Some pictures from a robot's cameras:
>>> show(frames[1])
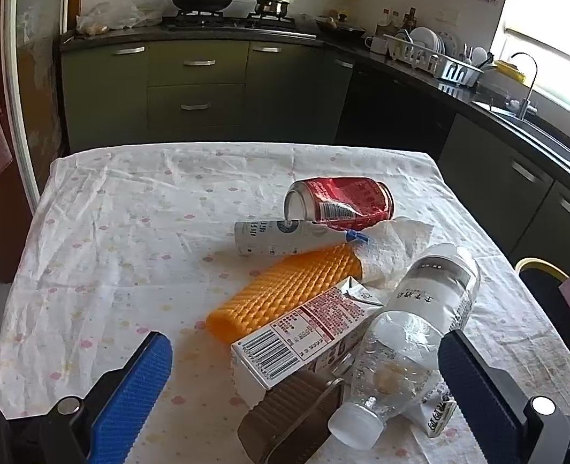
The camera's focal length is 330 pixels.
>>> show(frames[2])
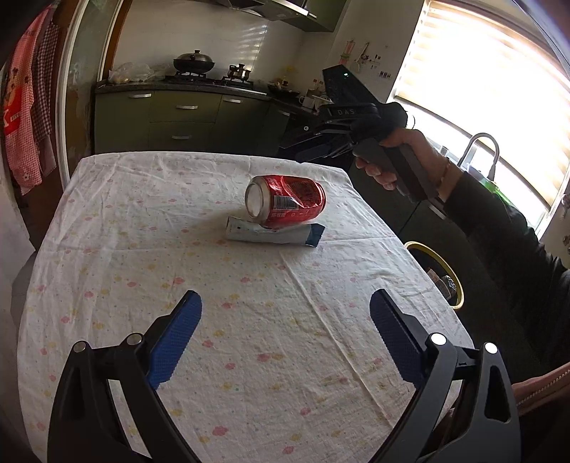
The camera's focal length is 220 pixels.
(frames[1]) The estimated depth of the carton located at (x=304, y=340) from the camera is 199 millimeters.
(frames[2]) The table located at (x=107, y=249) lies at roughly 186 millimeters from the camera.
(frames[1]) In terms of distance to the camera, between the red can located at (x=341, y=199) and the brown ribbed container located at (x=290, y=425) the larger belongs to the red can.
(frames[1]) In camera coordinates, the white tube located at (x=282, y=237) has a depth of 302 millimeters.
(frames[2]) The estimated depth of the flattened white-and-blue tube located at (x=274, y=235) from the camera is 276 millimeters.
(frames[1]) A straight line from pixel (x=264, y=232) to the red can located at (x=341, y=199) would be 87 millimeters long.
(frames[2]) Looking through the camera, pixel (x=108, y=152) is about 1015 millimeters away.
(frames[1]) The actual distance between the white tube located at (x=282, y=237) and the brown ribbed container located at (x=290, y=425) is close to 183 millimeters.
